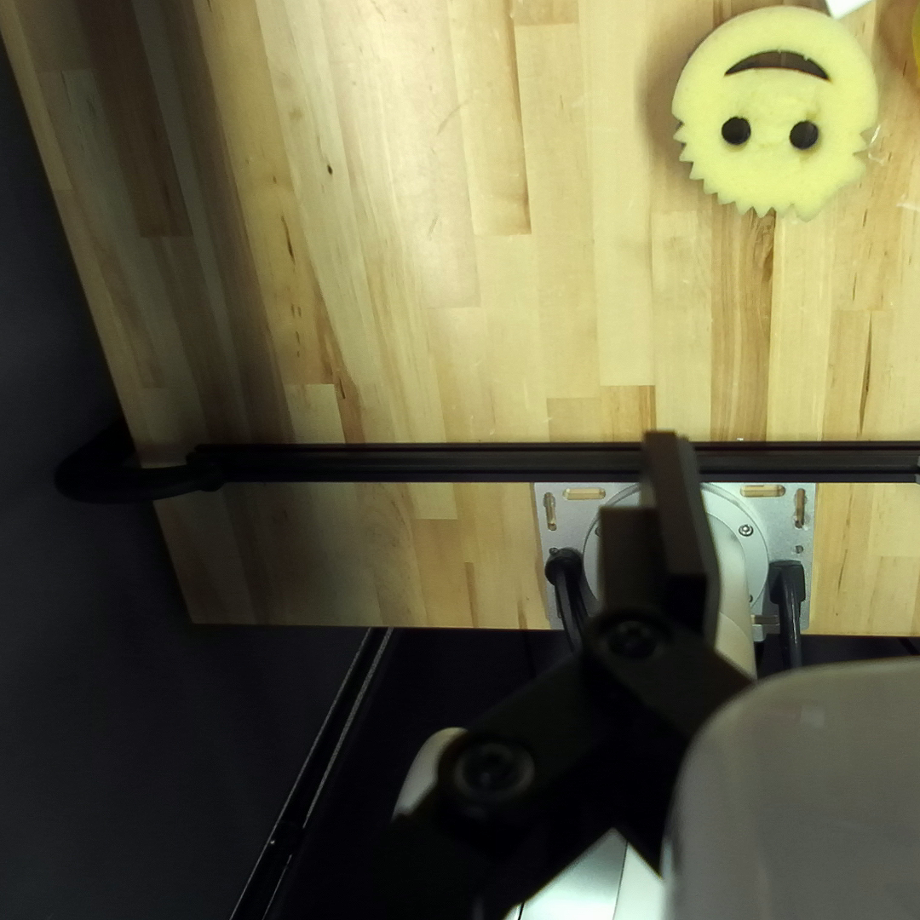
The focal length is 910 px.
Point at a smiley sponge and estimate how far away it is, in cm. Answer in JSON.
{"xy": [775, 84], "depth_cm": 45.2}
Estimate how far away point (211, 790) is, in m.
0.78
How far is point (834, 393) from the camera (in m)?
0.56
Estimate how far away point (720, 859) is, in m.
0.07
